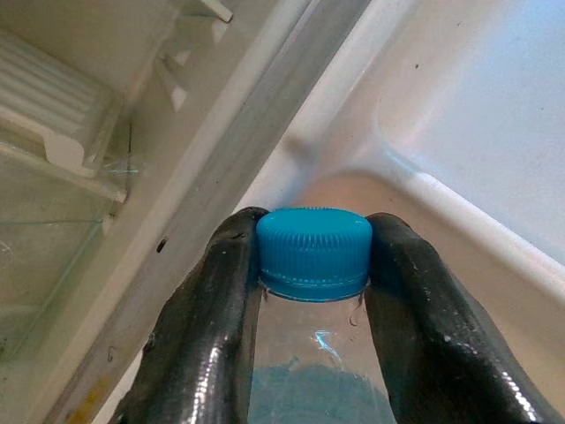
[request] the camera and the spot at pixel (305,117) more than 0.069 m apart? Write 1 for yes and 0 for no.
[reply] 1
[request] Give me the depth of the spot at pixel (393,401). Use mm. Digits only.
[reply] 74
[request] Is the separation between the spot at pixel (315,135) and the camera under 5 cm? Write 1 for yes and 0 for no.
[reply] 0
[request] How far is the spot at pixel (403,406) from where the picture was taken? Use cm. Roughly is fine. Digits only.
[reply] 7
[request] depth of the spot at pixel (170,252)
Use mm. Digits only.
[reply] 206
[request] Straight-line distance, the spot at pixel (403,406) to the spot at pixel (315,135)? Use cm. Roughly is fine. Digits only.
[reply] 7
